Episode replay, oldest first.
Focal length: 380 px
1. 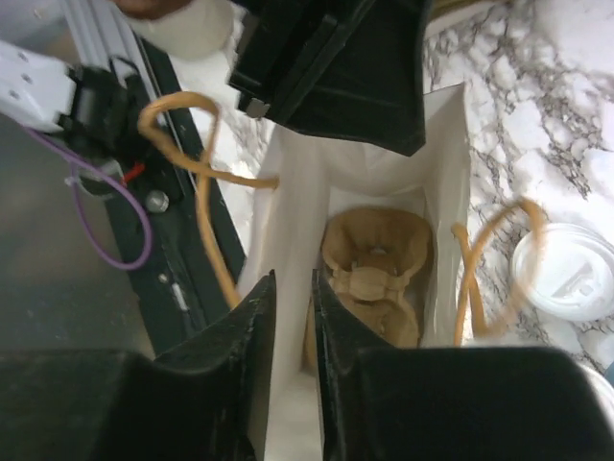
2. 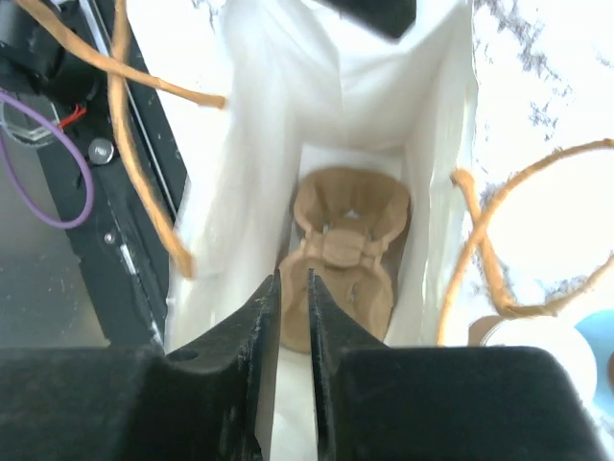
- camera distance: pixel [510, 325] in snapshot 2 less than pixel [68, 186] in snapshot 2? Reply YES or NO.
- YES
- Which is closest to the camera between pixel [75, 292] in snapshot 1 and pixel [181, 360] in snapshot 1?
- pixel [181, 360] in snapshot 1
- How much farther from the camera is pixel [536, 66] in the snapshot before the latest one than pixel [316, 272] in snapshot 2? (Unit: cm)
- 7.6 cm
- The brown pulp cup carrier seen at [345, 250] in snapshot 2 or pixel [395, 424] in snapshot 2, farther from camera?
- the brown pulp cup carrier seen at [345, 250] in snapshot 2
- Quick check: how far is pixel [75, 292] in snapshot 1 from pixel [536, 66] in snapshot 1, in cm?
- 64.6 cm
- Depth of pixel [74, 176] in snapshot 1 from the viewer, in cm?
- 53.0 cm
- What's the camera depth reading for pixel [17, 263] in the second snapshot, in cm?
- 44.3 cm
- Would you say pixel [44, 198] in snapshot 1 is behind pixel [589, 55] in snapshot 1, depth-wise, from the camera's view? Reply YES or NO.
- YES
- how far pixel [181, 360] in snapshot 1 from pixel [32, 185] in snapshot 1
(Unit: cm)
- 61.8 cm
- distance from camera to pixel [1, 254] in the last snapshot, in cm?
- 44.5 cm
